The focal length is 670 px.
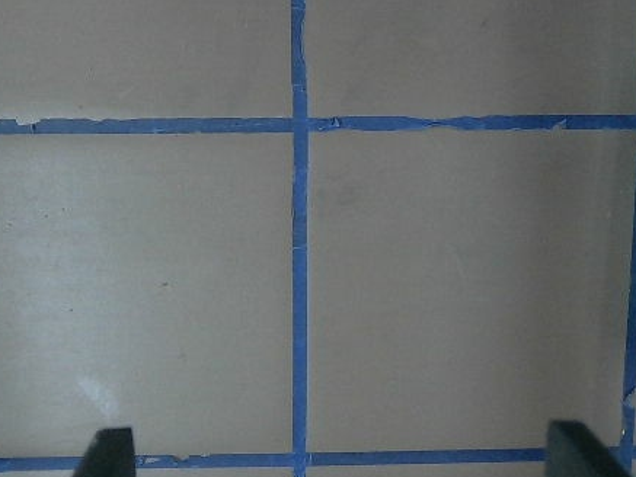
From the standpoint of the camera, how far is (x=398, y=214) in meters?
0.468

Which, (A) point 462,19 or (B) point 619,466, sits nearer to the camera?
(B) point 619,466

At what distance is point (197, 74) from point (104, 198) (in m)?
0.106

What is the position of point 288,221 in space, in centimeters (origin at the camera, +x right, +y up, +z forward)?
(-2.0, 1.2, 46.4)

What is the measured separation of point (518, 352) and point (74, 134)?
34.6 centimetres

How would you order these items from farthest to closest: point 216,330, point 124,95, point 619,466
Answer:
point 216,330
point 124,95
point 619,466

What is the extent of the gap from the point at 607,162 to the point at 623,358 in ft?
0.470

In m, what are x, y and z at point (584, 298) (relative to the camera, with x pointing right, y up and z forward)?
(0.188, -0.042, 0.489)

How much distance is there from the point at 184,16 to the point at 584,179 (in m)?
0.295

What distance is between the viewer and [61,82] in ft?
1.433

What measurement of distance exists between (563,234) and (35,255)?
0.367 metres

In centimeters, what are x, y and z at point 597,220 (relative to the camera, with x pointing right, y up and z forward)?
(19.5, 1.3, 47.8)

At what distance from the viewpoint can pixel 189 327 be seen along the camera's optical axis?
1.558 feet

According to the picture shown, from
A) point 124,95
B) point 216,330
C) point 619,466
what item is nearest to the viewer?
point 619,466

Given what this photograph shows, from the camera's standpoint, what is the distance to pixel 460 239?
47.5 centimetres

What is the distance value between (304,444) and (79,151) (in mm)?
261

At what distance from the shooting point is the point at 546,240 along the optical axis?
47.8 centimetres

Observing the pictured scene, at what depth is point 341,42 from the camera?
44.3cm

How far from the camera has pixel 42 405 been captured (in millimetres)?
479

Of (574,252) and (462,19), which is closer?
(462,19)

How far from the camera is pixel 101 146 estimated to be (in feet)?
1.465

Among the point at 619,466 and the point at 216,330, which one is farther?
the point at 216,330

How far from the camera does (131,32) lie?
0.433 meters
